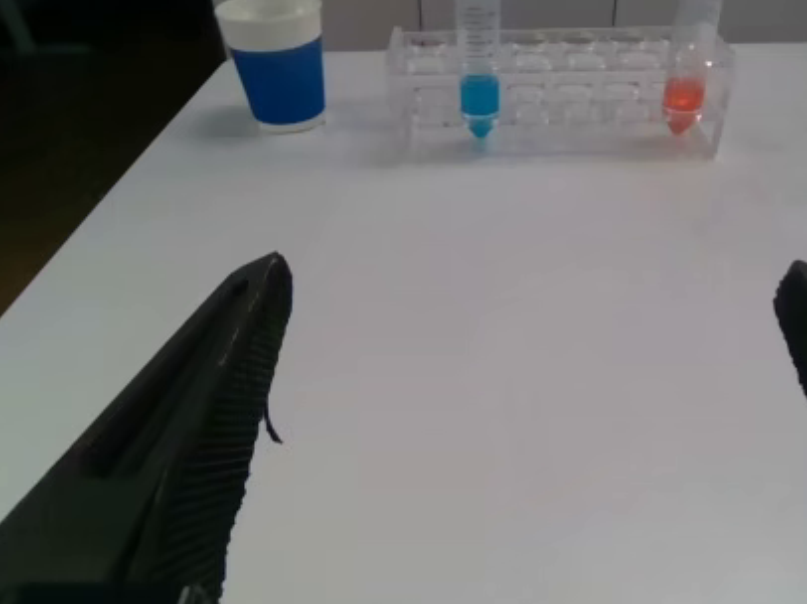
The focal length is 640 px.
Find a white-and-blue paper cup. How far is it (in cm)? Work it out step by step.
Pixel: (279, 48)
Endpoints: (234, 62), (320, 60)
Size in the image = sqrt((320 - 234)^2 + (62 - 60)^2) = 86 px
Real size ≈ 6.3 cm
Depth = focal length * real size / size in the image = 640 * 6.3 / 86 = 46.9 cm
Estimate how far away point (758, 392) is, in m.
0.297
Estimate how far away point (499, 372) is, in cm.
31.0
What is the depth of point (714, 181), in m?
0.442
